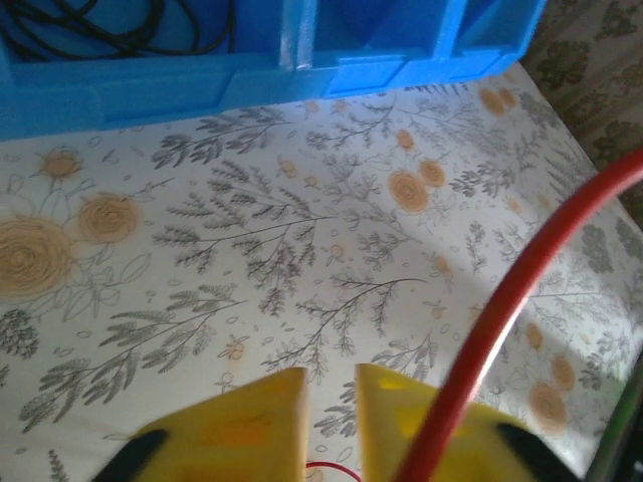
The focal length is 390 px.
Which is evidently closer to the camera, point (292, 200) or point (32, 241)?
point (32, 241)

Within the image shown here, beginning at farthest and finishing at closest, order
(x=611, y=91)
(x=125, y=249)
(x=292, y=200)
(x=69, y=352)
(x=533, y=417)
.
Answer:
1. (x=611, y=91)
2. (x=533, y=417)
3. (x=292, y=200)
4. (x=125, y=249)
5. (x=69, y=352)

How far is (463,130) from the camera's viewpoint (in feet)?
1.32

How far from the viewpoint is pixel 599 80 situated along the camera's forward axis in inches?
21.10

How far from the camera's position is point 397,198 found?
31.6cm

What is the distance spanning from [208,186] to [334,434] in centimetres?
16.3

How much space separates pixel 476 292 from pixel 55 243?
28.7 cm

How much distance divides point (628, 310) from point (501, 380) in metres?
0.23

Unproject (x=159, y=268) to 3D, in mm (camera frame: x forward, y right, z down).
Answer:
(209, -89, 14)

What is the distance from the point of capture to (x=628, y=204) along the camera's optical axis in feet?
1.85

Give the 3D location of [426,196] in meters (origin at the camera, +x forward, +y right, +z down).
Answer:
(0.334, 0.087, -0.039)

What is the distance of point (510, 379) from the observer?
29.5cm

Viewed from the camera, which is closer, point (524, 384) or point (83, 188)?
point (83, 188)

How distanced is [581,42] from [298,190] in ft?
1.68

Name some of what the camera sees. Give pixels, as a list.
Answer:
- thick-looking red cable [522, 291]

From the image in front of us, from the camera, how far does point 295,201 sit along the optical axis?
0.27 meters

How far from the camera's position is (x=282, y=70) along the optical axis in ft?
0.76

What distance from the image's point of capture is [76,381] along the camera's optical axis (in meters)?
0.17
